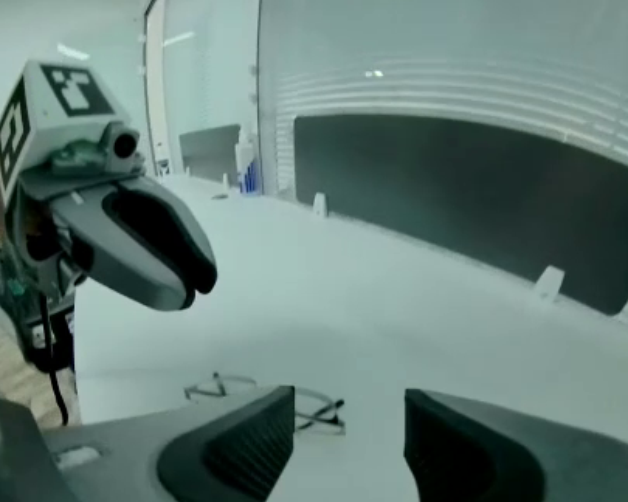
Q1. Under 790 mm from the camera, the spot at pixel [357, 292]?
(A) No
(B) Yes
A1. (B)

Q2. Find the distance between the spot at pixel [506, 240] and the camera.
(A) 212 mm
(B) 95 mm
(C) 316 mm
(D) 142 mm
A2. (C)

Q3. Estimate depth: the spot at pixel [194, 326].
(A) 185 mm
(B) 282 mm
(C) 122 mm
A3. (B)

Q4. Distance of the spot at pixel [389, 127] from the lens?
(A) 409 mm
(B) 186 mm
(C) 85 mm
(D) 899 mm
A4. (A)

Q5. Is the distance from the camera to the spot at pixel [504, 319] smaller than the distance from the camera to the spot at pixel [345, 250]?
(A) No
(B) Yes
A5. (B)

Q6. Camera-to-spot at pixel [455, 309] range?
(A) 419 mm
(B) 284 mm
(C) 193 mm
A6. (B)

